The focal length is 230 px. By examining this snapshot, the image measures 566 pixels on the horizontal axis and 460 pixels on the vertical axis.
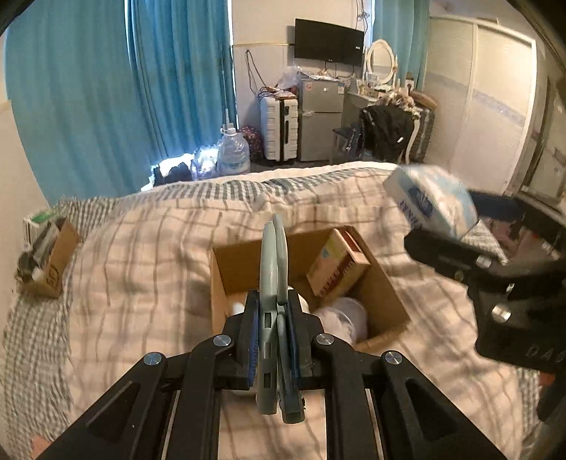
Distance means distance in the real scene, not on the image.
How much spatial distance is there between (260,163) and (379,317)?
192.5cm

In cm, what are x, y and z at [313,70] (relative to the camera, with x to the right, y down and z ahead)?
(32.7, -159.2, 183.0)

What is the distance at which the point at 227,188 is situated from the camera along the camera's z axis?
1.626ft

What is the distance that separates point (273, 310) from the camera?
105mm

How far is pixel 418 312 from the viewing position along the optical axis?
292 mm

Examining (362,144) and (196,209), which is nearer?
(196,209)

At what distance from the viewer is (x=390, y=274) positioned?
0.359 metres

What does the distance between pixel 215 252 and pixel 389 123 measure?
1378 millimetres

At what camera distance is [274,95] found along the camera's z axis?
5.538 ft

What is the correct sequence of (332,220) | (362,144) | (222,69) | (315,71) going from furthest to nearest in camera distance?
(315,71), (222,69), (362,144), (332,220)

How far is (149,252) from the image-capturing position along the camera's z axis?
0.334m

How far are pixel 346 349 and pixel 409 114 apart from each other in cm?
160.6

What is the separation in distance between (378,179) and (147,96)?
2.098m

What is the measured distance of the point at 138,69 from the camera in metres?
1.277

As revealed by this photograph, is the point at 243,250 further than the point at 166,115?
No

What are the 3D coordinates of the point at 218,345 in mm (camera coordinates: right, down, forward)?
(-23, 43, 73)

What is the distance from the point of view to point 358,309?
283mm

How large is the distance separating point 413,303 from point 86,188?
1404 millimetres

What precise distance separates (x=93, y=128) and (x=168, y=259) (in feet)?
4.110

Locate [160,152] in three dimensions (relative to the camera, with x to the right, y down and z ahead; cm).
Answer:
(-123.2, -80.6, 194.8)

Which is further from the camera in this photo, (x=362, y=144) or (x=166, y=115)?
(x=166, y=115)

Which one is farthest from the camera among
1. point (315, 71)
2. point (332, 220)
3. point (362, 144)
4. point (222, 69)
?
point (315, 71)

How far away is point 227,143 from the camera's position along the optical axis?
164.8 centimetres
